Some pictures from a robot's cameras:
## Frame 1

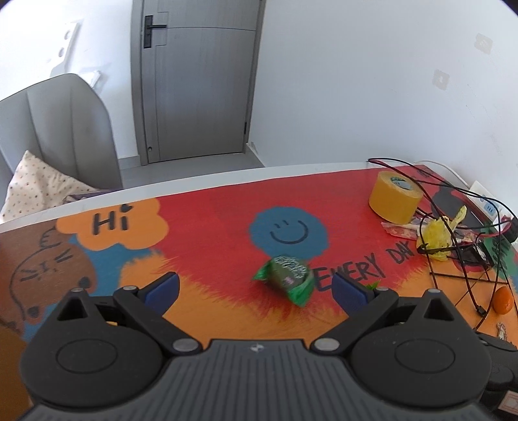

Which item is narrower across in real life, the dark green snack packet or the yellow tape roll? the dark green snack packet
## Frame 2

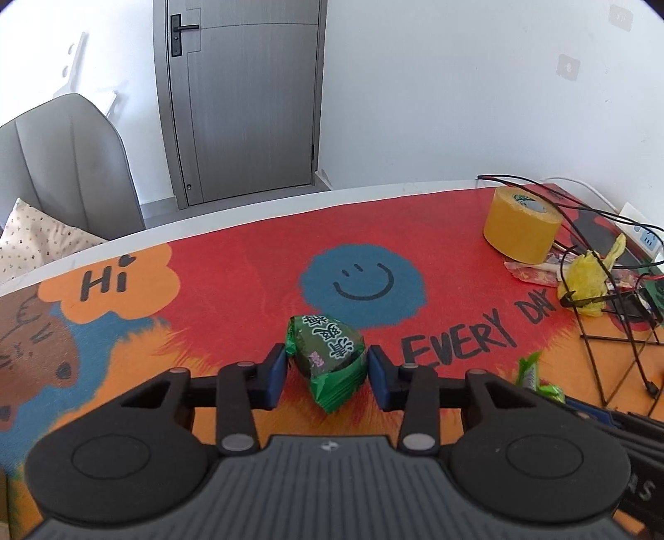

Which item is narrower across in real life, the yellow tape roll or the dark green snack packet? the dark green snack packet
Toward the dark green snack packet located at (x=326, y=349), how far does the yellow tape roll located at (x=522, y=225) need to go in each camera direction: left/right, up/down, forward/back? 18.3 cm to the left; 8.0 cm down; 11.2 cm back
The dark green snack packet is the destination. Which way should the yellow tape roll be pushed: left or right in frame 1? left
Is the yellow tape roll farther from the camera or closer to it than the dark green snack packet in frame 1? farther
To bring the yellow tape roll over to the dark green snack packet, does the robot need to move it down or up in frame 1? down
